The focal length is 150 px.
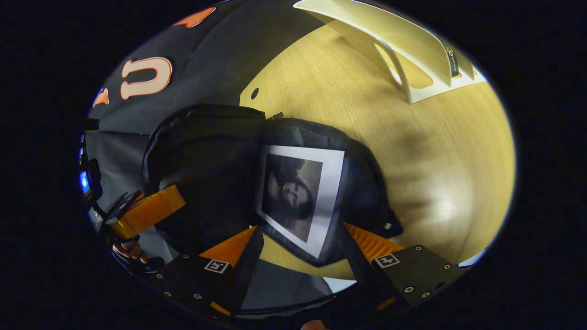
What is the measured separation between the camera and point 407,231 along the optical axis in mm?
140

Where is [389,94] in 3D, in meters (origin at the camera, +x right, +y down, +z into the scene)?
(0.144, -0.130, 0.163)

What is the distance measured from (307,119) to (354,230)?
25.0cm

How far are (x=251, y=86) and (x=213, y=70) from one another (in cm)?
20.0

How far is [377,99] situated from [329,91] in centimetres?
10.3

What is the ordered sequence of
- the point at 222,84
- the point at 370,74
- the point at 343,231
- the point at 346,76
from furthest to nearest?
the point at 222,84
the point at 346,76
the point at 370,74
the point at 343,231

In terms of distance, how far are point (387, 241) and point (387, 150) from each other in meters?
0.14

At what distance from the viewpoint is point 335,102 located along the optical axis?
0.24m

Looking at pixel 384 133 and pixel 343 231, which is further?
pixel 384 133

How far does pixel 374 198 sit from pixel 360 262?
10.0 cm

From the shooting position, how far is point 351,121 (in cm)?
21.5

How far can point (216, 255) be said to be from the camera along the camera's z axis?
0.08 meters

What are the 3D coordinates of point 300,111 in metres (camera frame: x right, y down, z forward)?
(0.013, -0.146, 0.304)

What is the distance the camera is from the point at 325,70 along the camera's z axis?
0.25 meters

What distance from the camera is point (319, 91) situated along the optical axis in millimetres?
266

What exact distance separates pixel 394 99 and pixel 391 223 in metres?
0.20

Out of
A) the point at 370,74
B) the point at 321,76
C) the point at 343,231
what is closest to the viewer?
the point at 343,231

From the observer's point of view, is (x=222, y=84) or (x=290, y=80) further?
(x=222, y=84)

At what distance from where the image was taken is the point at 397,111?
15.7 cm

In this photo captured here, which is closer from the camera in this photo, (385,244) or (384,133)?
(385,244)

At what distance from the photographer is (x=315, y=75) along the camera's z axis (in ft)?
0.90

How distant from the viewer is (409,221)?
140 millimetres

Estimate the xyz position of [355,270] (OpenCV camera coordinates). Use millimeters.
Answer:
(43, 82, 75)
